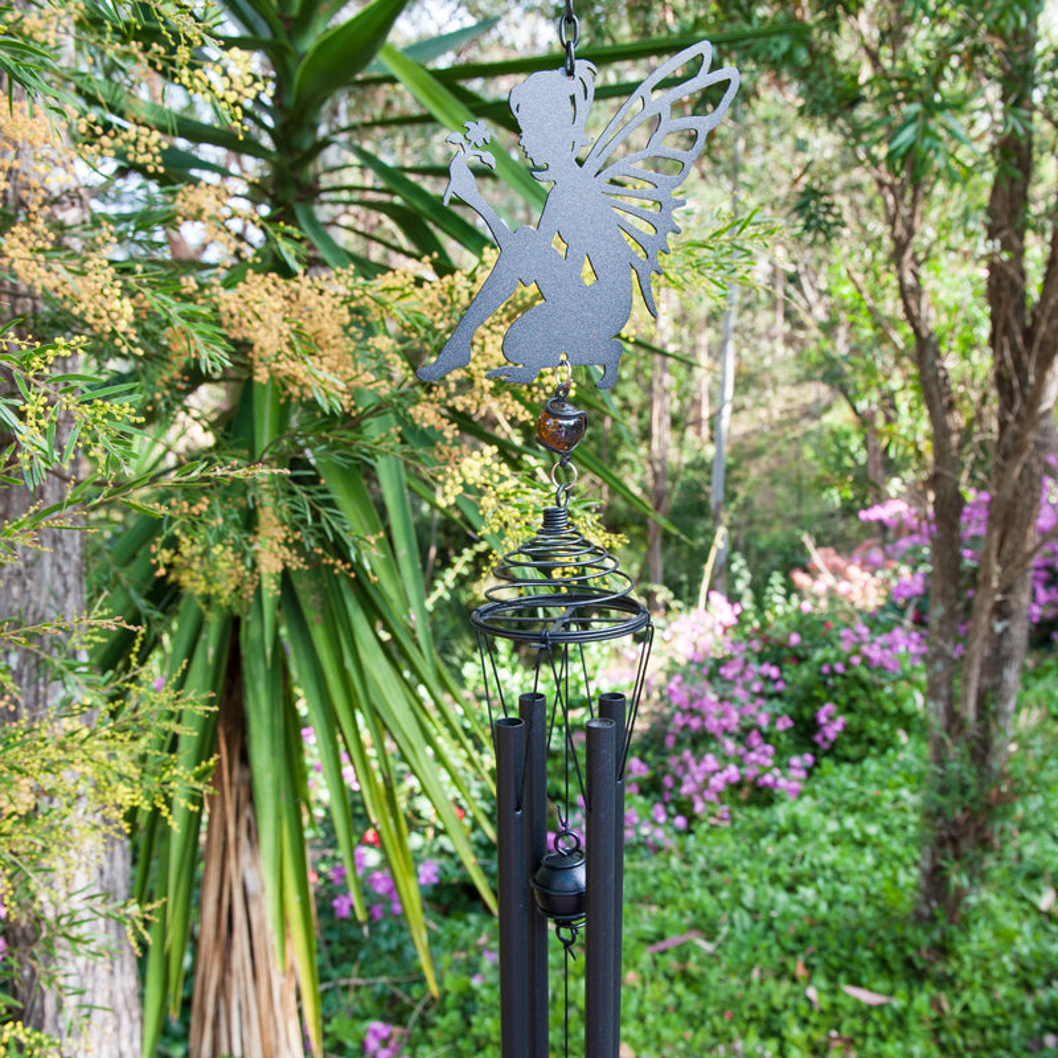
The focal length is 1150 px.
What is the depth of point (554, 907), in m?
0.475
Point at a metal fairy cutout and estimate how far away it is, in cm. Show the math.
Location: (585, 213)
Edge pixels: (500, 377), (701, 41)
Size in pixels = √((701 - 500)² + (377 - 41)²) = 392 px
Actual size ≈ 15.8 cm
Distance = focal length · actual size / size in pixels = 1150 · 15.8 / 392 = 46.4 cm
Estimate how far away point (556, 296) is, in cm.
46.2
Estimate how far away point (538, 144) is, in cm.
44.8
